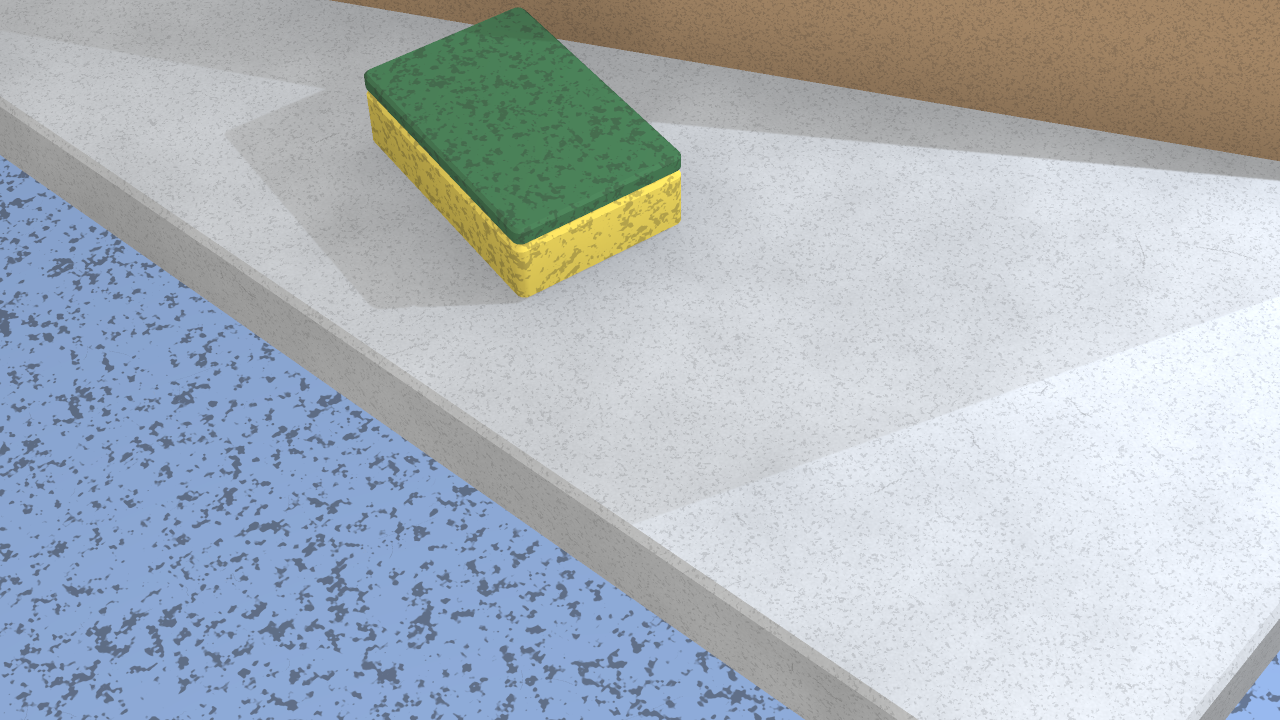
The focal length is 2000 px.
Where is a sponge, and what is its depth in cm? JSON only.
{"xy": [524, 150], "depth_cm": 56.2}
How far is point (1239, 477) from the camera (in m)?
0.513
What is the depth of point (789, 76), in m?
0.625
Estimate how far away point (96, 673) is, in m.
1.354
